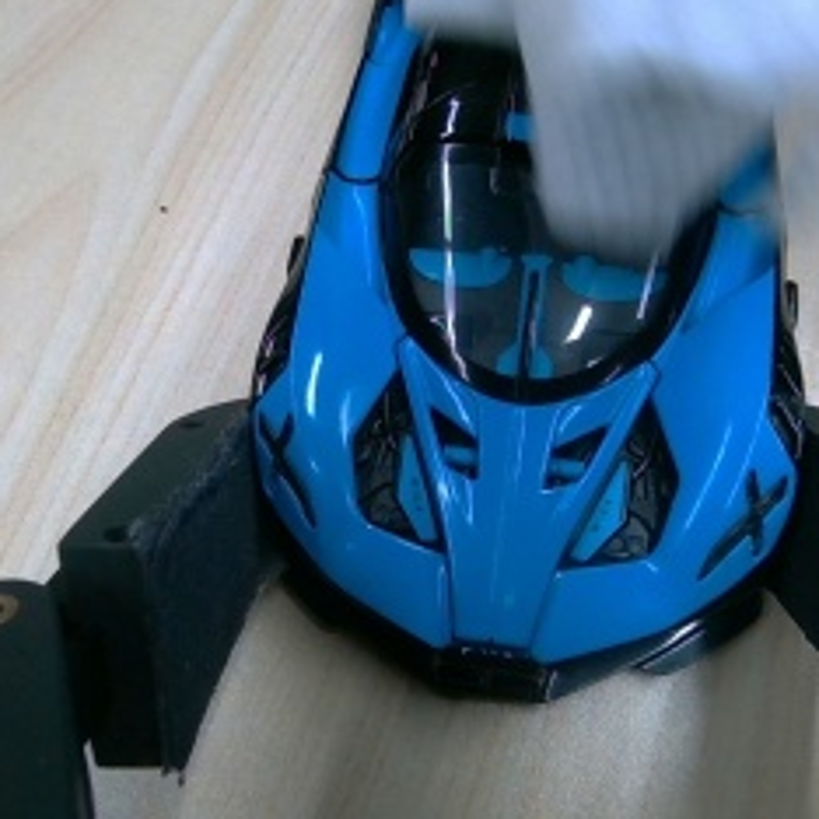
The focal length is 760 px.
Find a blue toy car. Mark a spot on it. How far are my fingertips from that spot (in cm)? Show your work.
Where the fingertips would meet: at (509, 449), depth ≈ 11.4 cm
Blue toy car: at (530, 407), depth ≈ 8.0 cm
Forward = object depth - fingertip depth = 8.0 - 11.4 = -3.4 cm
Right of the fingertips ≈ -0.1 cm
Down from the fingertips ≈ -0.7 cm
Total distance = √(forward² + right² + down²) = √((-3.4)² + (-0.1)² + (-0.7)²) = 3.5 cm
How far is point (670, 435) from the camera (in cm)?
7.9
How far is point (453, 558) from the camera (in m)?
0.078
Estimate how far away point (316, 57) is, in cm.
15.1
